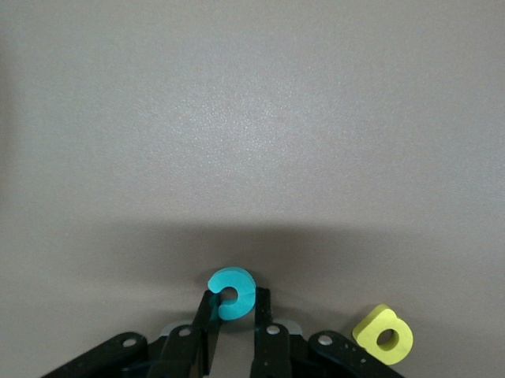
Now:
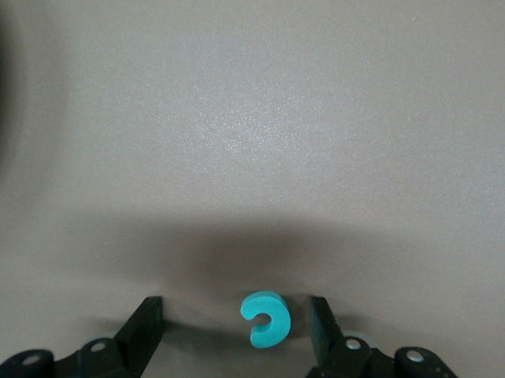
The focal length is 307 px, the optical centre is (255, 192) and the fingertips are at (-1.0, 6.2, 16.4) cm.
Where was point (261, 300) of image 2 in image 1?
[229, 274]
